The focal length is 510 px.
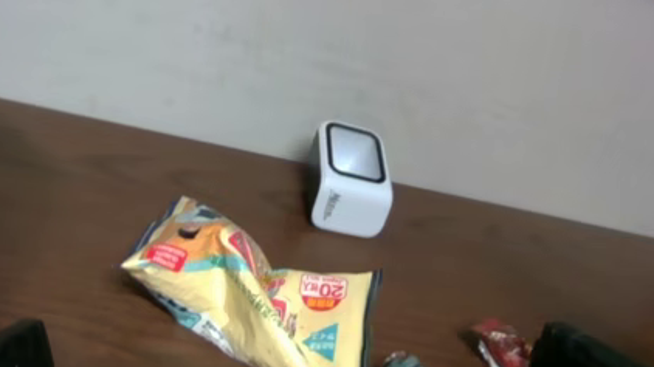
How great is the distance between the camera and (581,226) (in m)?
0.877

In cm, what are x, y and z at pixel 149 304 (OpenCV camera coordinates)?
(-14.2, 9.7, 39.4)

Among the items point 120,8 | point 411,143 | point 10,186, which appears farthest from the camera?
point 411,143

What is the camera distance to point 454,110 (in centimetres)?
71.2

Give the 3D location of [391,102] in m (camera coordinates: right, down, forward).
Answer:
(0.085, -0.108, 0.684)

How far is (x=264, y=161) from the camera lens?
2.172 feet

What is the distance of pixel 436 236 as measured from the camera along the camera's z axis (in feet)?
2.182

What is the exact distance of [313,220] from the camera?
0.567 metres

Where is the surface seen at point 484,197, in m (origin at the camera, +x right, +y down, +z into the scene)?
(0.243, 0.021, 0.807)

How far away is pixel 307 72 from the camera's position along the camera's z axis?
63.4cm

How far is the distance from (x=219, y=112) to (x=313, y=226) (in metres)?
0.195

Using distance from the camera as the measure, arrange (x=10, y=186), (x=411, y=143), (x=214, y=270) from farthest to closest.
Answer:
(x=411, y=143) → (x=10, y=186) → (x=214, y=270)

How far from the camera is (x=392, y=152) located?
726 millimetres

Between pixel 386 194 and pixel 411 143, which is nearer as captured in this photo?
pixel 386 194

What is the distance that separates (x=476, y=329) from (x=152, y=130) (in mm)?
437

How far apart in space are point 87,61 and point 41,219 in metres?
0.227

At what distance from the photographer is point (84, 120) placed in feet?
1.934

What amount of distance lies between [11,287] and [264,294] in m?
0.188

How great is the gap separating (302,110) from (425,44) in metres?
0.178

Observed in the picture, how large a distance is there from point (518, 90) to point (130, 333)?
593 millimetres

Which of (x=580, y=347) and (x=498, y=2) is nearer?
(x=580, y=347)

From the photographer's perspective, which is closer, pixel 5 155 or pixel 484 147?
pixel 5 155

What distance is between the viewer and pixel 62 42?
549 millimetres
